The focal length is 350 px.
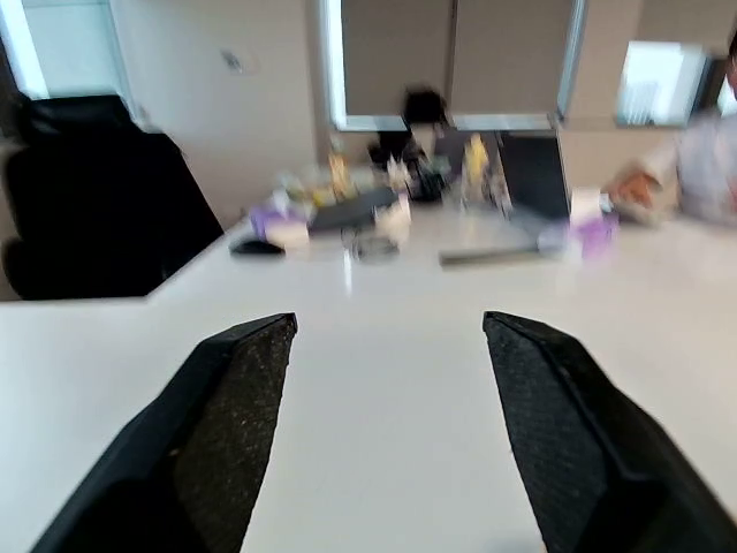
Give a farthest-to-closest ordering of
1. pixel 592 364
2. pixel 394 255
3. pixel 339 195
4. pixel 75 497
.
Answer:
pixel 339 195 → pixel 394 255 → pixel 592 364 → pixel 75 497

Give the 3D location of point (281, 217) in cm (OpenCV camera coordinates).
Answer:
(-20.8, -17.2, 72.9)

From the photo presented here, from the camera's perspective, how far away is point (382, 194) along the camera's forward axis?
0.899 metres

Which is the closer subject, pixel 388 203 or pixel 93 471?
pixel 93 471

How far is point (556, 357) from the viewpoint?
68mm

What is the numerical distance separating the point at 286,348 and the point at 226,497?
0.039m

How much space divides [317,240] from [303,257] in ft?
0.344

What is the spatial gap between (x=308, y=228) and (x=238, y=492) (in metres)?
0.728

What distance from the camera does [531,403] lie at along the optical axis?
0.241ft

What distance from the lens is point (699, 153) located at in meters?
0.993

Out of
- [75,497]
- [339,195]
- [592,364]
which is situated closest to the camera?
[75,497]

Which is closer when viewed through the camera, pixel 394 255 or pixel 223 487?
pixel 223 487

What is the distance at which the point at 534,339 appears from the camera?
75 millimetres

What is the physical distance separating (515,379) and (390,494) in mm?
208

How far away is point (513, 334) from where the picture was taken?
83 mm

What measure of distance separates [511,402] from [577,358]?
22 mm

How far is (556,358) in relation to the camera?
0.068m

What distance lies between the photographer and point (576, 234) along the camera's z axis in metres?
0.651

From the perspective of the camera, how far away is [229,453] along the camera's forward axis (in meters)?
0.064

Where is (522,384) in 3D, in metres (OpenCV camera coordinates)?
(0.032, 0.019, 0.078)

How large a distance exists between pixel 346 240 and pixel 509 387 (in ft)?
2.320

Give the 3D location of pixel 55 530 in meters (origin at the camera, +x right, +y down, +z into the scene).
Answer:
(-0.041, 0.029, 0.043)

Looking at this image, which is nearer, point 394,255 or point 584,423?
point 584,423
